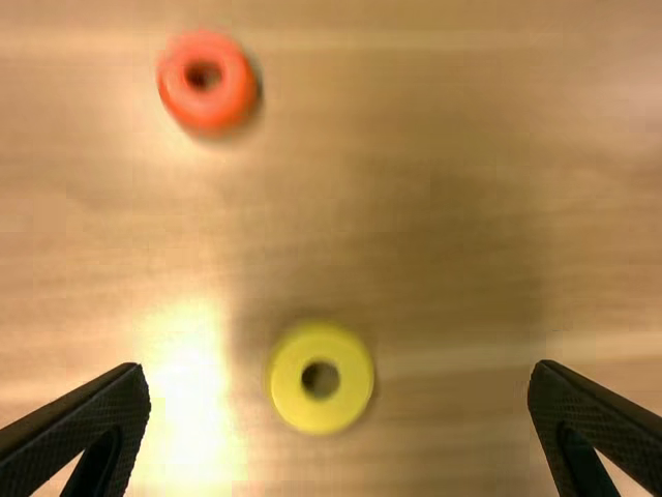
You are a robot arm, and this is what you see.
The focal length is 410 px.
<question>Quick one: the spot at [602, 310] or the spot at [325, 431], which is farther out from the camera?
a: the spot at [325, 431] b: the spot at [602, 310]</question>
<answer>b</answer>
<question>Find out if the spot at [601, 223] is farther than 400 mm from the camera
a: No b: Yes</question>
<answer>a</answer>
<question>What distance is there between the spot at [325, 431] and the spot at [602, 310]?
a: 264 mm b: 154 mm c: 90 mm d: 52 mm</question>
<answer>b</answer>
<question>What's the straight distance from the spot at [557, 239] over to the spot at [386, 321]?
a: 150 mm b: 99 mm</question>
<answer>b</answer>
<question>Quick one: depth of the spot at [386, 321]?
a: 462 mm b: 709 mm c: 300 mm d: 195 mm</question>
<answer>d</answer>
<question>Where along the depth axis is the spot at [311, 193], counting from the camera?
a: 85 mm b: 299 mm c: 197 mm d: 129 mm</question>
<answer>c</answer>
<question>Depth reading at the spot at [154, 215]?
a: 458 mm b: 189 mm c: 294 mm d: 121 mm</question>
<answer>b</answer>
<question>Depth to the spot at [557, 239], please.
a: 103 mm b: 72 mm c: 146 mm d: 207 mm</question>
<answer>d</answer>
